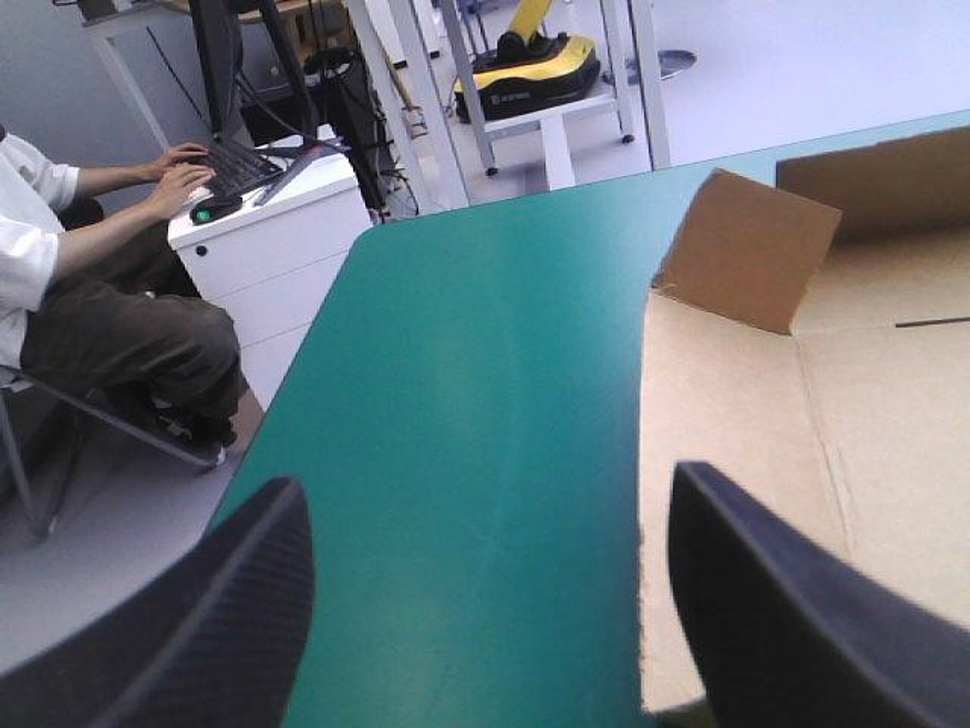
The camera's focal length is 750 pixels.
the box at column 807, row 325 left-right relation to gripper = Right
estimated depth of the box at column 807, row 325 = 488 mm
